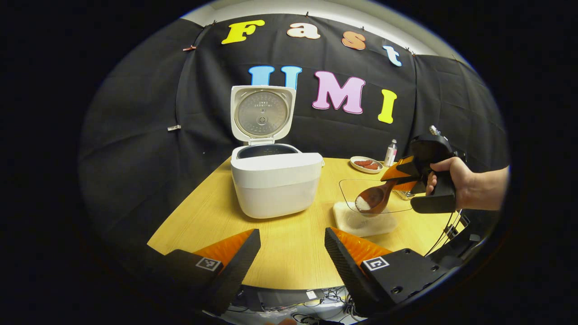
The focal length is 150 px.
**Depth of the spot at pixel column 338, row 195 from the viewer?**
50.7 centimeters.

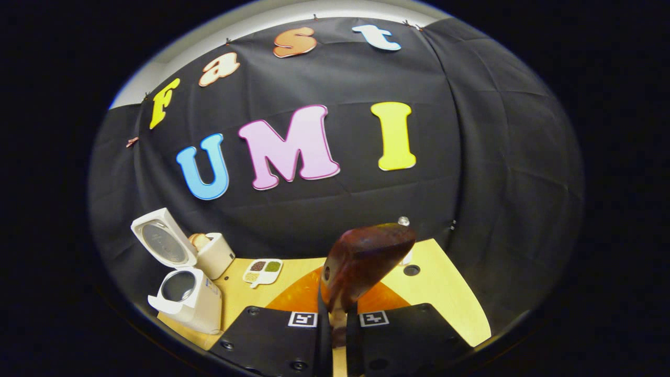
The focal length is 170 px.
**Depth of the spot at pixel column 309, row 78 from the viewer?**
50.6 centimeters.

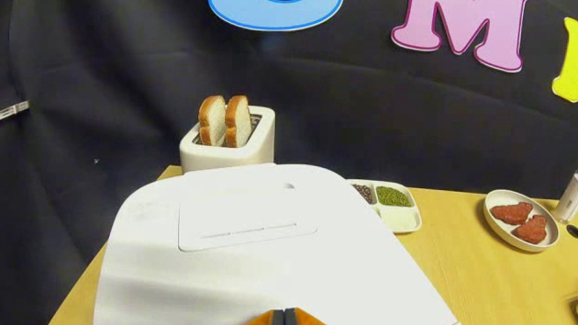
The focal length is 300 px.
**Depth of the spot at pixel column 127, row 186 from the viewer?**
72.3 centimeters.

